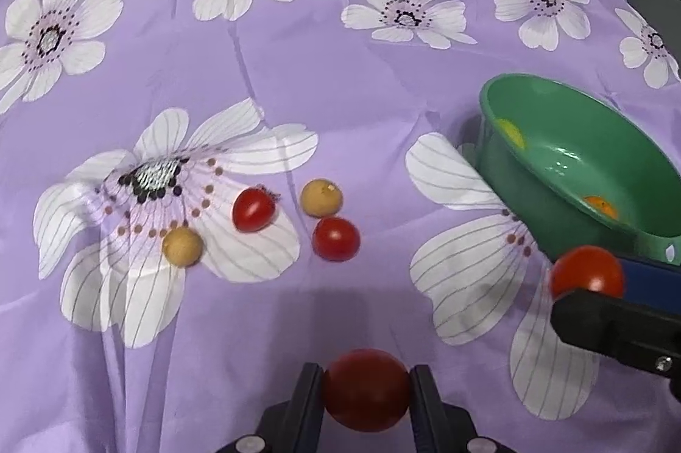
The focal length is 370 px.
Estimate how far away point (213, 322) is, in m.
0.201
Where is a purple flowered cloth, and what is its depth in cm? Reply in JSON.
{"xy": [187, 67], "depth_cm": 35.0}
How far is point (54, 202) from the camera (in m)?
0.188
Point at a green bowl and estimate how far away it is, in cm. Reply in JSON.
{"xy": [644, 171], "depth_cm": 28.3}
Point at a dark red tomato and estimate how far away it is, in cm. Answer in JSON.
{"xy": [367, 390], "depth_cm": 10.6}
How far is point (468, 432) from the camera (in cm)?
8.4
